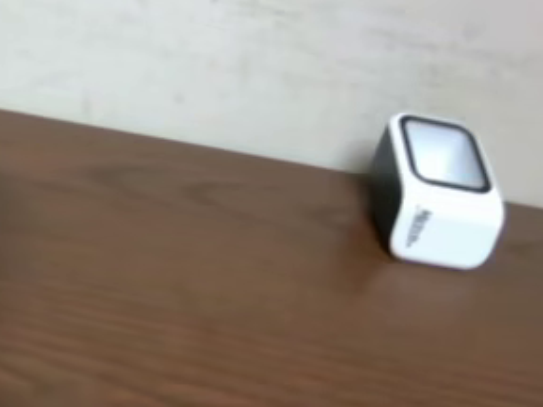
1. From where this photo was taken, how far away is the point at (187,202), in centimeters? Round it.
Depth: 52 cm.
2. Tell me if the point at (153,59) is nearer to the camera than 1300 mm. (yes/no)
yes
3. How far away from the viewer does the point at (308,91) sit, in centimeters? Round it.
62 cm.
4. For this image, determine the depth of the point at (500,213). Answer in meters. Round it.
Roughly 0.53 m.
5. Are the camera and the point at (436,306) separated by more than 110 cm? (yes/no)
no
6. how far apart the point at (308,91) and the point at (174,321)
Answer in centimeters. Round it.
They're about 31 cm apart.
